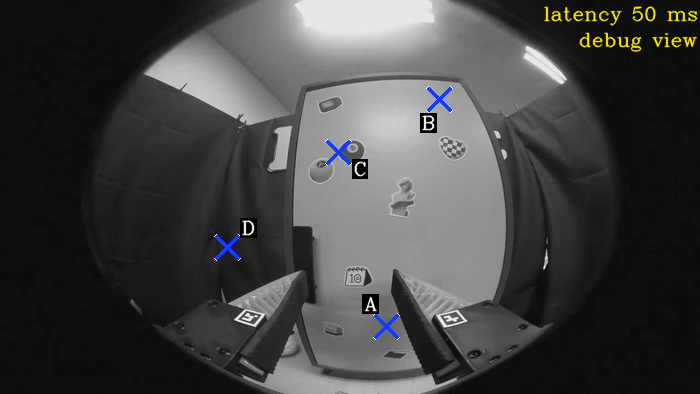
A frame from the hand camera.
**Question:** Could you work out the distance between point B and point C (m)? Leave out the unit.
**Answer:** 0.237

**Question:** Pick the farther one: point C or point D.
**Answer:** point D

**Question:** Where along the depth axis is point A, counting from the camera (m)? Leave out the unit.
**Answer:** 0.234

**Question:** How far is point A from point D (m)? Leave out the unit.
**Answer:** 0.877

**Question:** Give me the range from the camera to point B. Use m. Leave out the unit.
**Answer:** 0.254

